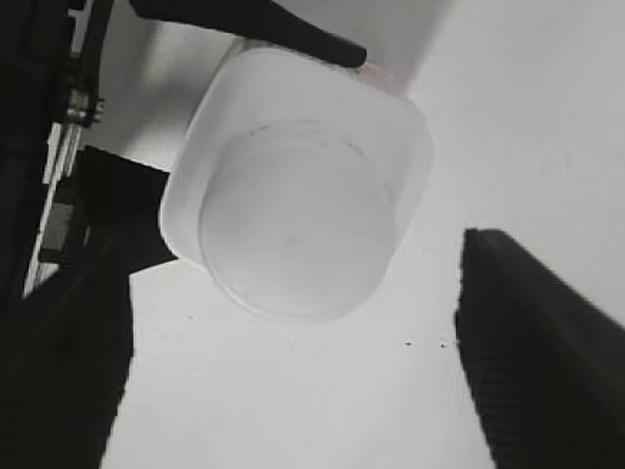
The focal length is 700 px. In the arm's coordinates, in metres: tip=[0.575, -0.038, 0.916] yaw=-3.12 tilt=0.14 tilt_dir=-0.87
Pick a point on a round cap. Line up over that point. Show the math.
Round cap: pixel (297, 223)
Where the gripper would land: (302, 244)
Error right in the picture ≈ -0.001 m
Error up in the picture ≈ 0.004 m
Picture right, in the arm's axes = (cos(yaw), sin(yaw)) = (cos(-3.12), sin(-3.12)) = (-1.000, -0.022)
Picture up, in the arm's axes = (-sin(yaw), cos(yaw)) = (0.022, -1.000)
Move = error right × picture right + error up × picture up = -0.001 × (-1.000, -0.022) + 0.004 × (0.022, -1.000) = (0.001, -0.004) m
New position = tip + move = (0.575, -0.038) + (0.001, -0.004) = (0.576, -0.042) m
Length of the move = √(0.001² + (-0.004)²) = 0.004 m
Lined up before the move (within 0.02 m)? 0.004 < 0.02, so yes
